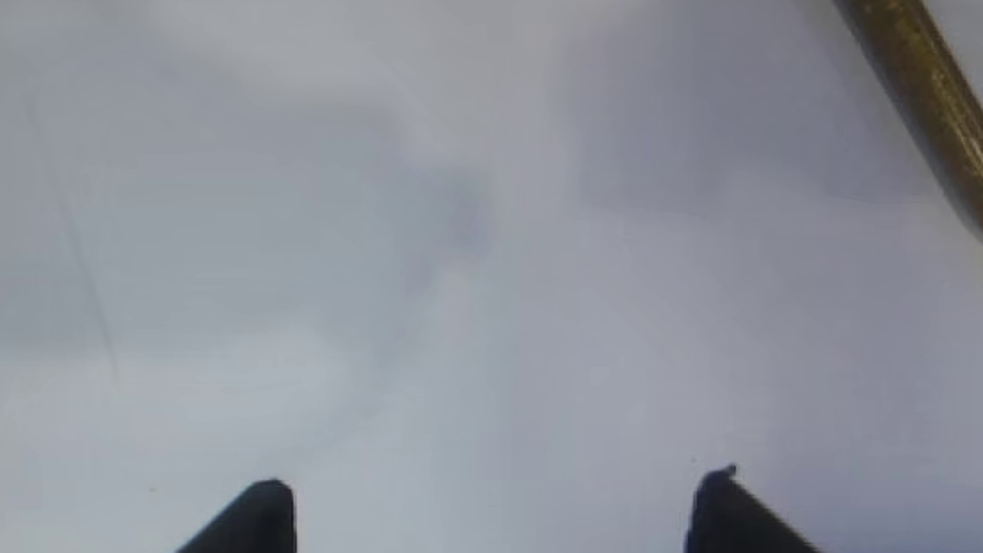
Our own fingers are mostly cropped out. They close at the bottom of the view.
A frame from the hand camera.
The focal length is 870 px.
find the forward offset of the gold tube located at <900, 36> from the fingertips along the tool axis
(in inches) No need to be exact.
Around 5 in.
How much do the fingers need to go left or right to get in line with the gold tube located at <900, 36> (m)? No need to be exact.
0.10 m right.
